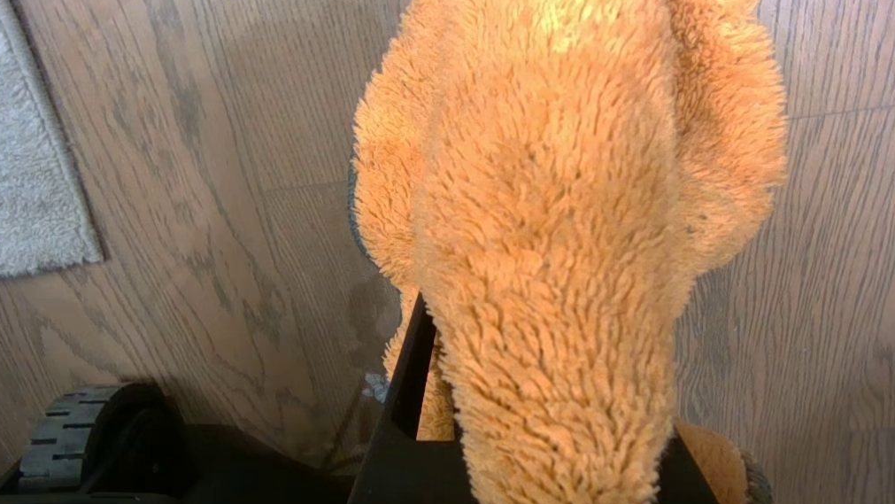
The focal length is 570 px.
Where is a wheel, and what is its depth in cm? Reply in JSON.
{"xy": [85, 415], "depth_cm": 45.0}
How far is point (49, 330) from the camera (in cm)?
52.2
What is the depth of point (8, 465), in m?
0.585
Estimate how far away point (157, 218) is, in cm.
47.9
